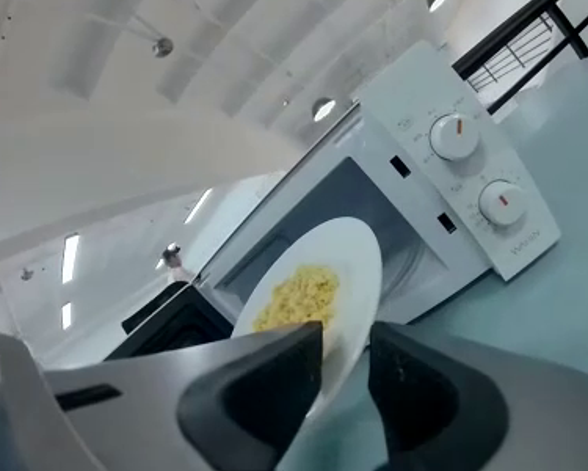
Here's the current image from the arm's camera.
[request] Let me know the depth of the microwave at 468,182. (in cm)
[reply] approx. 16.5cm
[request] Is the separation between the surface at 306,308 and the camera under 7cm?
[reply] nope
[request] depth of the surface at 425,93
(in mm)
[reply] approx. 151mm
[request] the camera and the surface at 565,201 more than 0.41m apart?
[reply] nope
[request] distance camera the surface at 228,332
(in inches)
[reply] approx. 13.9in
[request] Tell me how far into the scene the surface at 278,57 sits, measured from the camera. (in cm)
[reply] approx. 345.9cm
